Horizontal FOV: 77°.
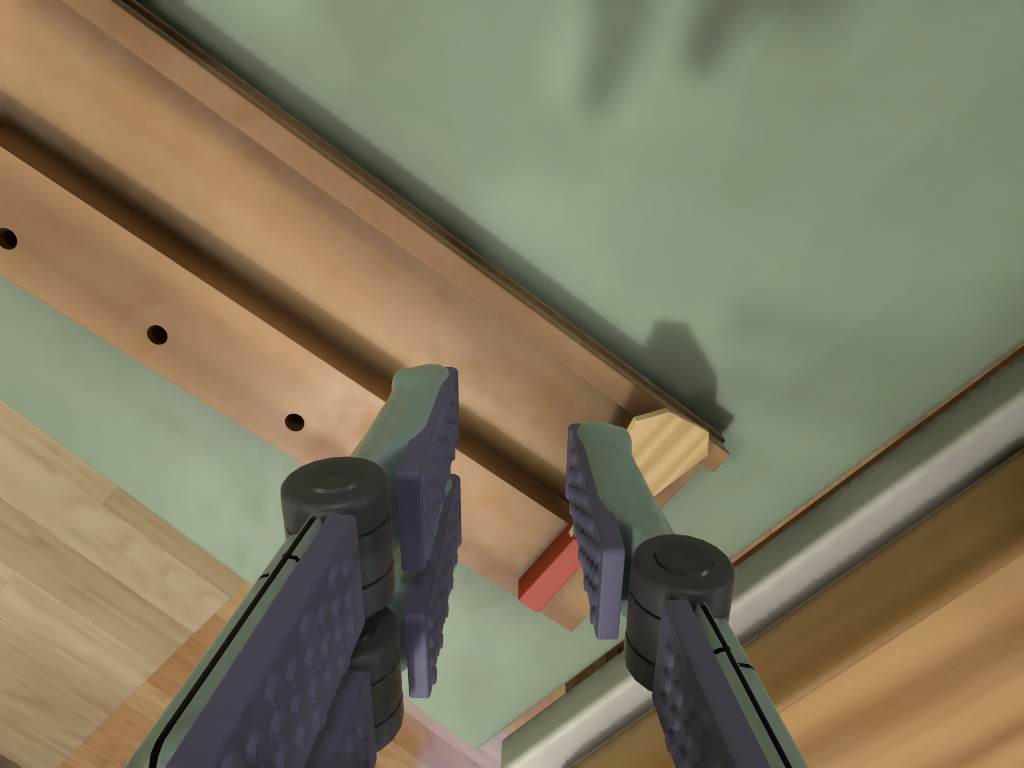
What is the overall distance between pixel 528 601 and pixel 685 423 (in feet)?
0.363

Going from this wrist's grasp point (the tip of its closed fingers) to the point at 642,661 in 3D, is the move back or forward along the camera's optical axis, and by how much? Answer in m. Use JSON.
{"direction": "back", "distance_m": 0.034}

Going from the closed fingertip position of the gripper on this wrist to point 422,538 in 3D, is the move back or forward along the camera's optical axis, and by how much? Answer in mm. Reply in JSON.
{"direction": "back", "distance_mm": 31}

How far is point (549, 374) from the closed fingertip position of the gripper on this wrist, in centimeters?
17.4

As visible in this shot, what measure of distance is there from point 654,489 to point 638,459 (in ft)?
0.088

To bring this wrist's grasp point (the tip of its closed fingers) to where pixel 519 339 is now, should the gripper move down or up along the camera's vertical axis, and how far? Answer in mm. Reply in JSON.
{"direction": "up", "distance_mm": 44}

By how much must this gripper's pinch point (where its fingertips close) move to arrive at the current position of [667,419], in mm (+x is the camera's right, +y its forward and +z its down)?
(64, 139, -8)

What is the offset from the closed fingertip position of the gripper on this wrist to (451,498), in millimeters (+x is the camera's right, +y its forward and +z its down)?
(-13, 8, 1)

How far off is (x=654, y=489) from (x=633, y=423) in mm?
49

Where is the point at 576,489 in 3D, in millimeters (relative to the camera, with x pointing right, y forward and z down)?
(13, 128, 21)

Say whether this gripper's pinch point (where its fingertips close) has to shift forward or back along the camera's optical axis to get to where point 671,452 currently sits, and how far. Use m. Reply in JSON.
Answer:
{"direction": "forward", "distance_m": 0.154}

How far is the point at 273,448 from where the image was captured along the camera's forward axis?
327mm

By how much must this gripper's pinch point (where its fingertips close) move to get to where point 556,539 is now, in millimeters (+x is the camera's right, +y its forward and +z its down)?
(21, 176, 50)

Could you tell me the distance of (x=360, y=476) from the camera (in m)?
0.091

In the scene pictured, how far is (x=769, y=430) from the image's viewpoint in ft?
1.043

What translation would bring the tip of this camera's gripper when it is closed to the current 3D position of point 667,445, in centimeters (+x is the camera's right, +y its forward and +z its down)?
(6.7, 15.0, 0.3)

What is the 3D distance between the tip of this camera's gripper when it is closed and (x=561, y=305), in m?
0.179

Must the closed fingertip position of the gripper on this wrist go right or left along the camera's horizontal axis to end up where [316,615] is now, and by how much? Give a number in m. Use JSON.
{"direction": "left", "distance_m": 0.022}

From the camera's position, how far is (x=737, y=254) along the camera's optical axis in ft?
0.948

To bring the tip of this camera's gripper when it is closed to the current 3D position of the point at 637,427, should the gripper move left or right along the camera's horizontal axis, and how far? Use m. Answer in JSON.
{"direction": "right", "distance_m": 0.051}
